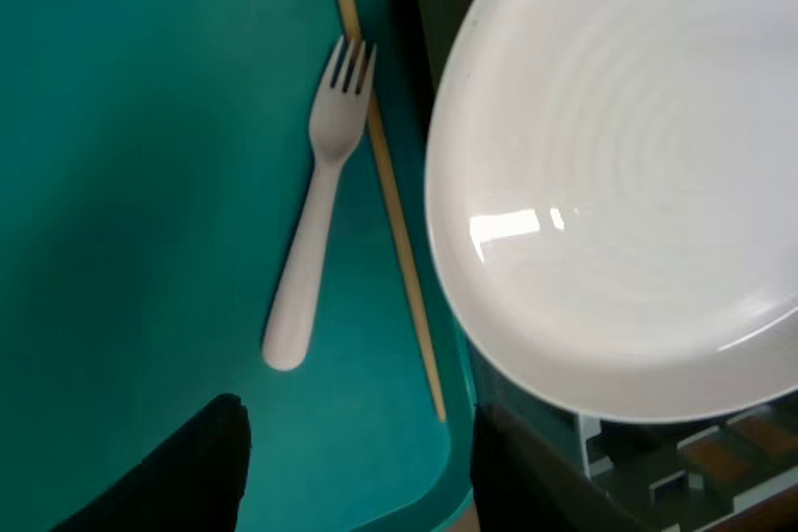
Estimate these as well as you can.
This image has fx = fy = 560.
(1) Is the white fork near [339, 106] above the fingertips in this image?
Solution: Yes.
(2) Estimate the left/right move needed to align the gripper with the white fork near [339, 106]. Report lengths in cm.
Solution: The arm's lateral step to align the jaws with the white fork near [339, 106] is 1.0 cm left.
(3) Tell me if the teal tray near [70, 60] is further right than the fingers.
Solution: no
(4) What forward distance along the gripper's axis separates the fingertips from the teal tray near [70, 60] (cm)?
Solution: Along the gripper's pointing direction, the teal tray near [70, 60] lies ahead of the fingertips by 16.5 cm.
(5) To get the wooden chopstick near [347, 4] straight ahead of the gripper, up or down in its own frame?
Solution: In the end effector's frame, pointing straight at the wooden chopstick near [347, 4] requires the gripper to move up.
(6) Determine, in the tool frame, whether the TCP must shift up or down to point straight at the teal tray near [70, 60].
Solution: For pointing at the teal tray near [70, 60], the required vertical shift in the tool frame is up.
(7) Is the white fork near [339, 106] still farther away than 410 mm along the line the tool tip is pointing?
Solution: no
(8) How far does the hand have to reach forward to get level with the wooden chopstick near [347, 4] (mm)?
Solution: The approach-axis offset between the TCP and the wooden chopstick near [347, 4] is 198 mm.
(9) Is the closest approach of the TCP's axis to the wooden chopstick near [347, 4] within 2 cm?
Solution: no
